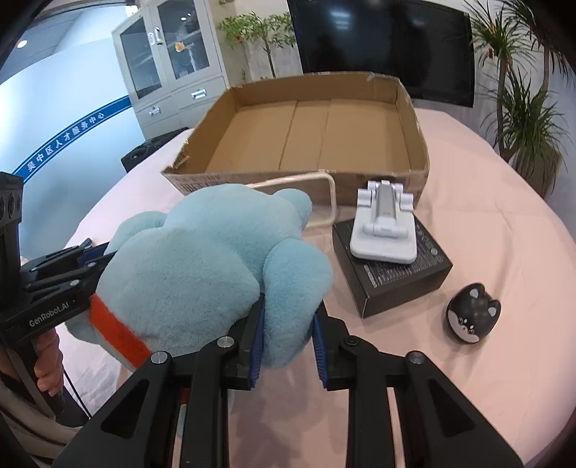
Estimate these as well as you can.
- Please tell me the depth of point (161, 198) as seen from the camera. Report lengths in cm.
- 51.2 cm
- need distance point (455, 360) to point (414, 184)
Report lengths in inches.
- 8.4 in
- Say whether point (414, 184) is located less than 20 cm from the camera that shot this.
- No
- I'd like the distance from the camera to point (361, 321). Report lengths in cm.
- 21.1 cm
